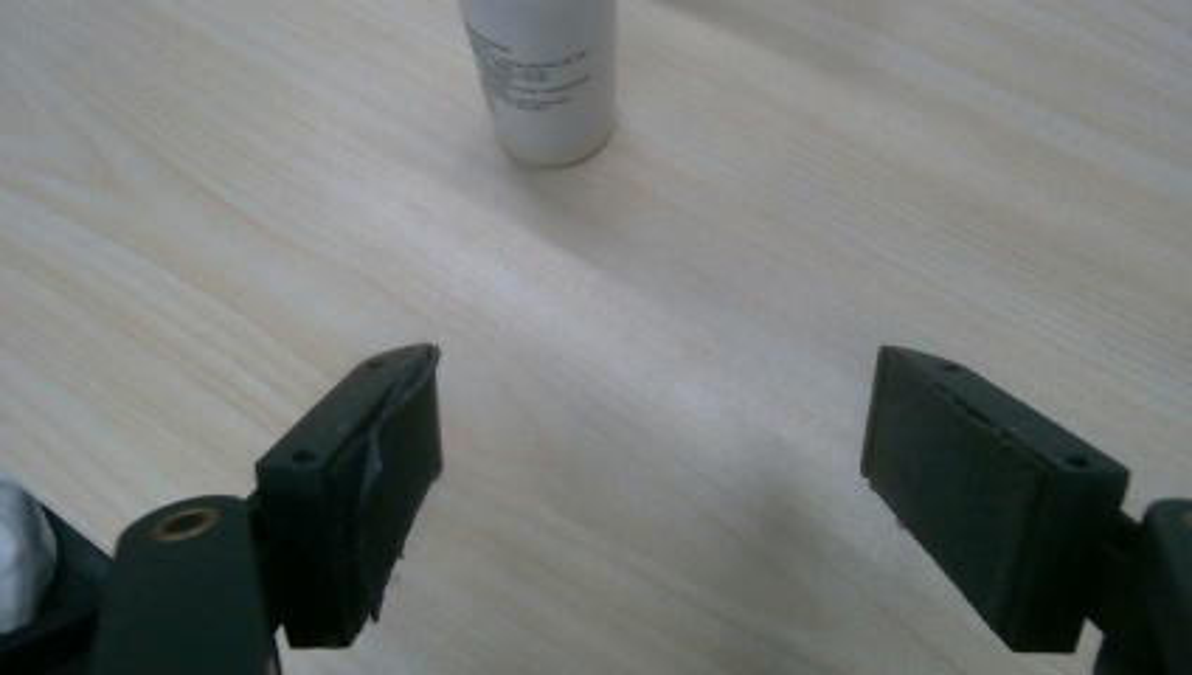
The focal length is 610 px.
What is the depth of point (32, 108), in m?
0.16
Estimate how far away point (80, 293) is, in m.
0.14
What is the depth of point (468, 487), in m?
0.12
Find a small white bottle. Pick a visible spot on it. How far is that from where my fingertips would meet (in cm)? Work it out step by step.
Where the fingertips would meet: at (643, 372), depth ≈ 11.2 cm
Small white bottle: at (543, 40), depth ≈ 11.2 cm
Forward = object depth - fingertip depth = 11.2 - 11.2 = 0.0 cm
Right of the fingertips ≈ -1.8 cm
Down from the fingertips ≈ -6.1 cm
Distance = √(forward² + right² + down²) = √(0.0² + (-1.8)² + (-6.1)²) = 6.4 cm
